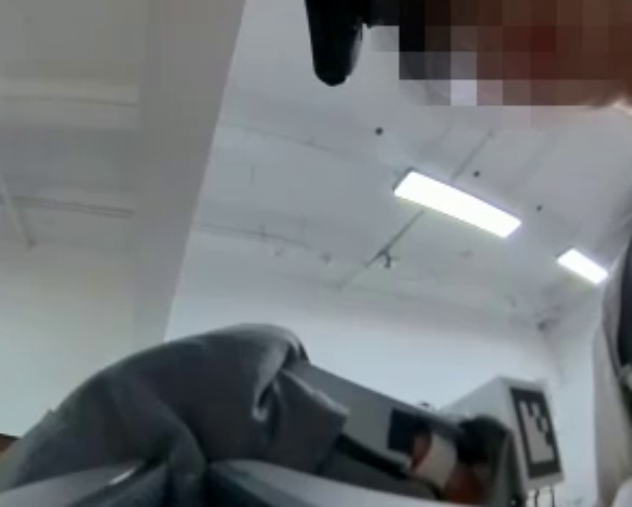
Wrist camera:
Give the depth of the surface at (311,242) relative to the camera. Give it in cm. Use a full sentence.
In camera coordinates, the surface at (311,242) has a depth of 323.1 centimeters.

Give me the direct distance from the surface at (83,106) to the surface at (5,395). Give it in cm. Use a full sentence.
The actual distance between the surface at (83,106) and the surface at (5,395) is close to 216.5 centimeters.

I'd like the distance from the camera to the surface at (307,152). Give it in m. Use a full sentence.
Looking through the camera, the surface at (307,152) is about 2.468 meters away.

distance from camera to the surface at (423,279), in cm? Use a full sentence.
From the lens, the surface at (423,279) is about 386.9 centimeters away.

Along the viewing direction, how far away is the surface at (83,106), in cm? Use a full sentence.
From where the picture was taken, the surface at (83,106) is about 165.8 centimeters away.

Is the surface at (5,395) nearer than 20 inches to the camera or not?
nope

